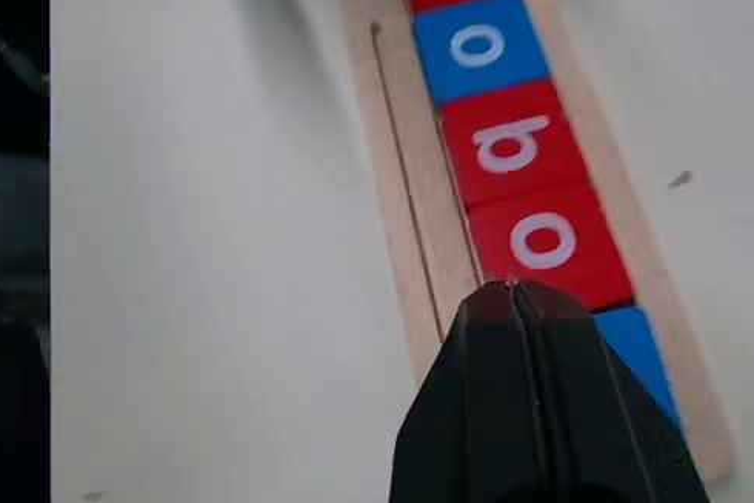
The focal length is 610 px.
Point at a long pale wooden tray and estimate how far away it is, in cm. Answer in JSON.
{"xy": [436, 268], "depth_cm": 14.5}
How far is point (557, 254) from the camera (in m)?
0.13
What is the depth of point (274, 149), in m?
0.18
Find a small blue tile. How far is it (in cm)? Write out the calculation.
Location: (477, 45)
Edge pixels: (421, 61), (534, 31)
Span in the image = √((534 - 421)² + (61 - 31)²) = 117 px
Physical span ≈ 3.1 cm
Depth = focal length · physical span / span in the image = 610 · 3.1 / 117 = 16.2 cm
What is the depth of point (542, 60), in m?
0.16
